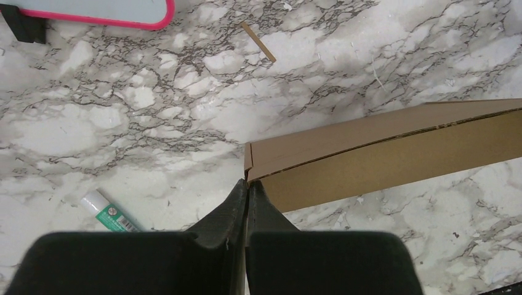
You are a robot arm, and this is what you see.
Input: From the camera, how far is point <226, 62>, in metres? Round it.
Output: Approx. 0.27 metres
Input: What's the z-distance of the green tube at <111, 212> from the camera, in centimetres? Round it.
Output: Approx. 28 centimetres
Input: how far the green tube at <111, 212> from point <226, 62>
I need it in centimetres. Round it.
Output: Approx. 20 centimetres
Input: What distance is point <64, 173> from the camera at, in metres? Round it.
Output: Approx. 0.28 metres
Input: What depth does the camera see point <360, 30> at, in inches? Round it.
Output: Approx. 11 inches
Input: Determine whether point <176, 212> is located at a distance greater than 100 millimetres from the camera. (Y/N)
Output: Y
